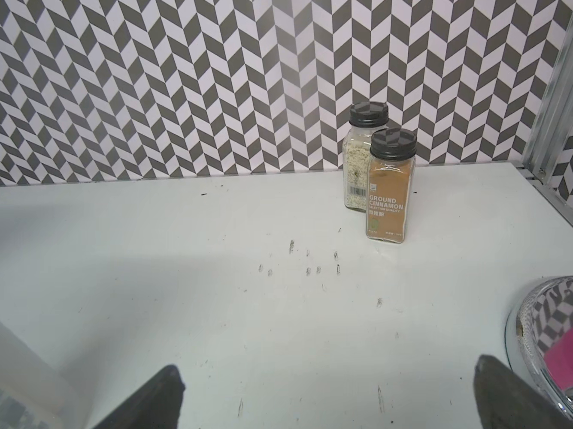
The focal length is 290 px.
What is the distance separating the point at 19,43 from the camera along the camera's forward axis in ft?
1.470

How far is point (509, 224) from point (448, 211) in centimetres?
6.7

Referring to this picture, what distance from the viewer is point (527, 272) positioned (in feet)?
0.855

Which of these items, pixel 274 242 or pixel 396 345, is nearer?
pixel 396 345

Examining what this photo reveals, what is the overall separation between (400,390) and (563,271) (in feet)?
0.670

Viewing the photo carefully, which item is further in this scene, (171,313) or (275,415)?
(171,313)

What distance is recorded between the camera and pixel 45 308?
12.00 inches

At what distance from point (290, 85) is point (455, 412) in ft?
1.291

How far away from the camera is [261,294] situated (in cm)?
28.3

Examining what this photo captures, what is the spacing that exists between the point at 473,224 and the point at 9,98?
0.699 metres

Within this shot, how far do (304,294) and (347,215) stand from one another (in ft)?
0.410

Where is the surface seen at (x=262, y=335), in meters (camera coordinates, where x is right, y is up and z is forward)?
(-0.019, -0.097, 0.249)

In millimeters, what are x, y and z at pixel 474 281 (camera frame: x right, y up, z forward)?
(180, -60, 261)

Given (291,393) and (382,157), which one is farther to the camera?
(382,157)

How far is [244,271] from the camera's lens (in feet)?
1.019

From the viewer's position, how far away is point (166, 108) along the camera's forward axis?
46.3cm

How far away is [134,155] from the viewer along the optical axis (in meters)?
0.512

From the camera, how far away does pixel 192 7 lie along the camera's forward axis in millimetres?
389

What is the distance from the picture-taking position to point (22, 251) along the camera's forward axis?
1.260 feet

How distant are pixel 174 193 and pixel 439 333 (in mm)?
380

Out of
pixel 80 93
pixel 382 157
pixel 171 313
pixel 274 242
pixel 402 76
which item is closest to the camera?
pixel 382 157

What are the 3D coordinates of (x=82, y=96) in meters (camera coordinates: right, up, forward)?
(-0.313, 0.170, 0.474)

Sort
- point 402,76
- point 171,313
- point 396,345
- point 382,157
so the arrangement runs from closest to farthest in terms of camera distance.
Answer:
point 396,345
point 382,157
point 171,313
point 402,76
